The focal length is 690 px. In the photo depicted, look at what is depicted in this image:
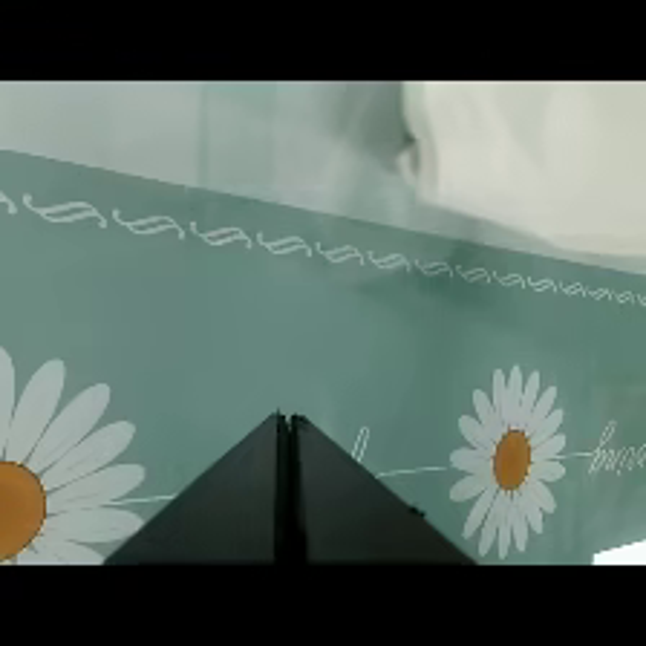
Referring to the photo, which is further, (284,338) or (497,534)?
(497,534)

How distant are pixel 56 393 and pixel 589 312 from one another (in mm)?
368

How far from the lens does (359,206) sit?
35.8 cm

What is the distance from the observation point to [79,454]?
0.900 feet

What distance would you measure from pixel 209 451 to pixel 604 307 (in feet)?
1.065

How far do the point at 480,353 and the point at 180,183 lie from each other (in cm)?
21.3

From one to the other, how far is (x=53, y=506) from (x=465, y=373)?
0.243 m

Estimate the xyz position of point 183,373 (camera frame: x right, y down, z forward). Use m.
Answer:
(-0.051, 0.017, 0.300)

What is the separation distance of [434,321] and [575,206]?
0.510ft

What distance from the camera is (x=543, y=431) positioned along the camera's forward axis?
455mm

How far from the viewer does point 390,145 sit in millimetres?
369

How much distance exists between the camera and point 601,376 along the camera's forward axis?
0.494 m

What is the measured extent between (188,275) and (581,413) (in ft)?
1.024

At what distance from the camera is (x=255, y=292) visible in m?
0.322

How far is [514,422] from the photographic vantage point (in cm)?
43.7

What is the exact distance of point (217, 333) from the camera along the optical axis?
1.019 ft

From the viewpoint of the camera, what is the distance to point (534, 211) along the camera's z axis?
17.43 inches

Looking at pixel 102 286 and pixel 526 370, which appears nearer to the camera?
pixel 102 286

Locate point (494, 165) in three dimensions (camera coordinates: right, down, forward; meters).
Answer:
(0.117, -0.102, 0.418)

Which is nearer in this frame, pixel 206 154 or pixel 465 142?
pixel 206 154

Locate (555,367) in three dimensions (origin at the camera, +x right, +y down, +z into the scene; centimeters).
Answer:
(16.9, 2.2, 46.1)
